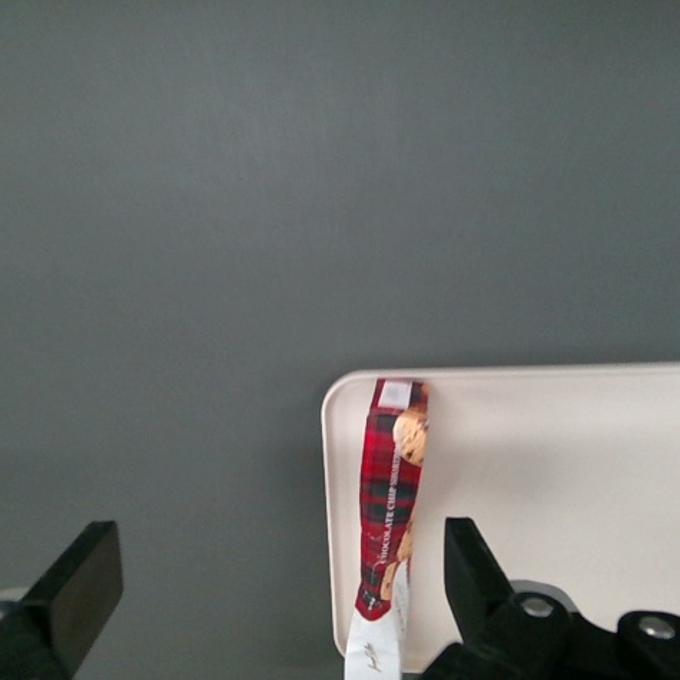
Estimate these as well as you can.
Aligning the TCP with the tray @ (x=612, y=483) requires a shift to the right.
Along the gripper's pointing direction, the tray lies ahead of the fingertips by 25.9 cm.
